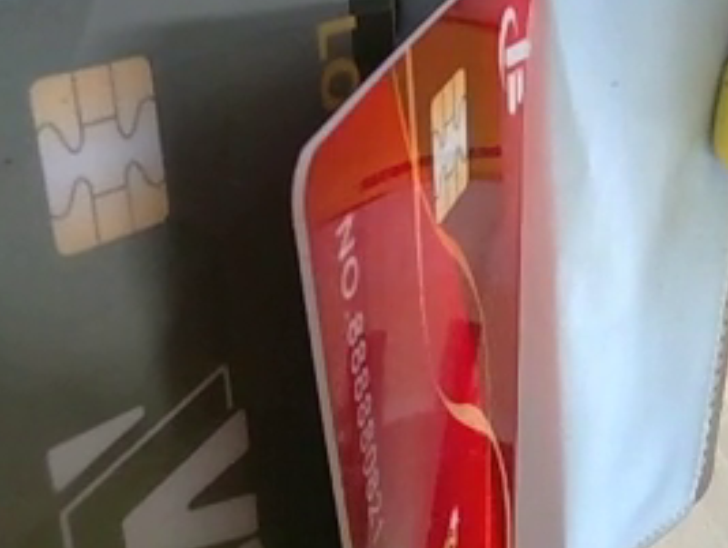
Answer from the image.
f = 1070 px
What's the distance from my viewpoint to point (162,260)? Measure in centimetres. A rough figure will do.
About 8 cm.
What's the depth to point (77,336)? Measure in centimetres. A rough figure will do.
About 8 cm.
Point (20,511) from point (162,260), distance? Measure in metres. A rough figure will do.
About 0.02 m.
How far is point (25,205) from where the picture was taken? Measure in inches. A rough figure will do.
About 3 in.
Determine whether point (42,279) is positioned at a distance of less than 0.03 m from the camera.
No.
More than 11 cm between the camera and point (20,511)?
No.
